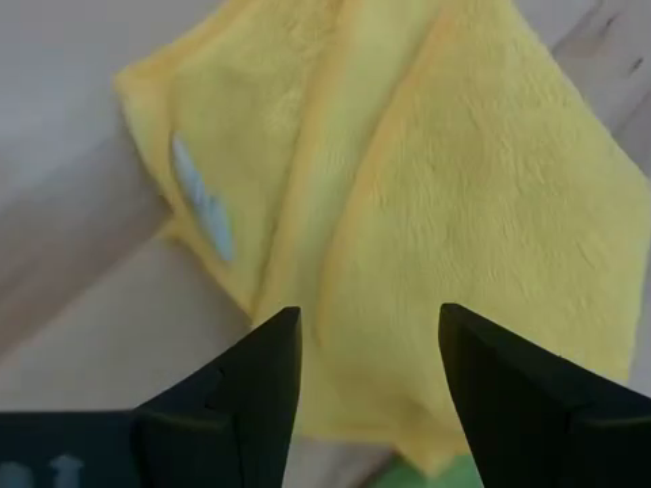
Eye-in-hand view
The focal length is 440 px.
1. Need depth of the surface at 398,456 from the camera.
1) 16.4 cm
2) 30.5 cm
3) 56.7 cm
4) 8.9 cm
1) 16.4 cm
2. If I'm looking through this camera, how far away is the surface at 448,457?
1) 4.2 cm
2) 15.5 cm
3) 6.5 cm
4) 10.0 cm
2) 15.5 cm
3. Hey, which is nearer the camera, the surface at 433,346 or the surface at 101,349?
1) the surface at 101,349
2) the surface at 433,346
1) the surface at 101,349
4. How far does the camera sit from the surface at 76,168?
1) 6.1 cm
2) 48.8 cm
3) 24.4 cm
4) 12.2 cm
4) 12.2 cm
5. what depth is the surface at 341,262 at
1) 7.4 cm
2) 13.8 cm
2) 13.8 cm
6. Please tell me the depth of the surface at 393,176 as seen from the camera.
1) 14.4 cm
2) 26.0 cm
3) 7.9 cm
1) 14.4 cm
